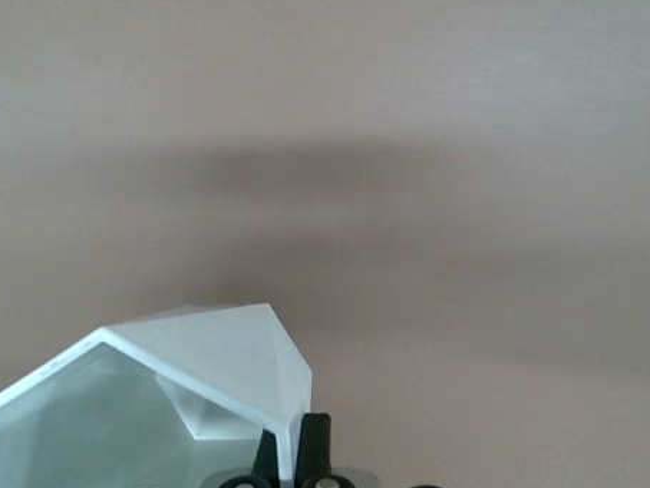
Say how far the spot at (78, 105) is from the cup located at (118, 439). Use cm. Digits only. 24.3
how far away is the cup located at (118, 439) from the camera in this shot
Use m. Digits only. 0.176
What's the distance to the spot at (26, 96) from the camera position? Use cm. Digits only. 35.3
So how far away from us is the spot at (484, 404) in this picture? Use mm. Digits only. 339
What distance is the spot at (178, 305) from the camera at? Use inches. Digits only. 14.4
